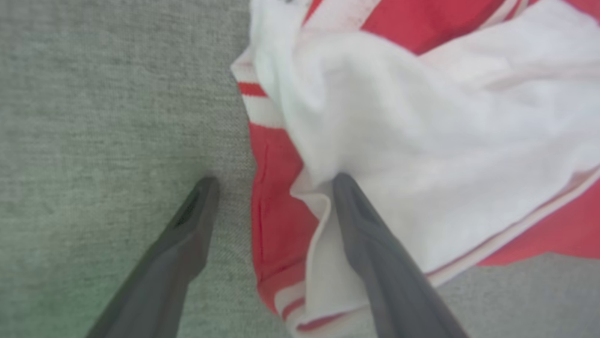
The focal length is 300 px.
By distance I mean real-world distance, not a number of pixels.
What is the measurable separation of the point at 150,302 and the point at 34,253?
4.7cm

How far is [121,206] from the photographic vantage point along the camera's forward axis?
3.30 inches

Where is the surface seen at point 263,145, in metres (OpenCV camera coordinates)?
(-0.012, -0.007, 0.092)

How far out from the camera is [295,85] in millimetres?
83

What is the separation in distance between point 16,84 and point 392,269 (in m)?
0.10

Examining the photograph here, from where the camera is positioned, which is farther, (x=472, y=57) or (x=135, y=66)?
(x=472, y=57)

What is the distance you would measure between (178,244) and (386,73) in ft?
0.25

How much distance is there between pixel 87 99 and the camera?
0.08 metres

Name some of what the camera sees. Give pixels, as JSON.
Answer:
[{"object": "bunched white sleeve", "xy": [449, 137]}]

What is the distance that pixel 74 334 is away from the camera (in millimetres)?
87

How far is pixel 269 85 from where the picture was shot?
8.6cm

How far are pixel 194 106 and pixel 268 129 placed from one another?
0.075 feet

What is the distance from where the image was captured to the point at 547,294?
163mm

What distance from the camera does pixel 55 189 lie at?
7.8 centimetres

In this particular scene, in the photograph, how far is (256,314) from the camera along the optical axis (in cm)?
10.6

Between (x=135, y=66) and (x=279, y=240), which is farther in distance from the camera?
(x=279, y=240)

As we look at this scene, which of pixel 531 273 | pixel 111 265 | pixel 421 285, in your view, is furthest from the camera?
pixel 531 273

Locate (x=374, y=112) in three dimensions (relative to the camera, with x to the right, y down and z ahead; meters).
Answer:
(0.024, -0.018, 0.094)
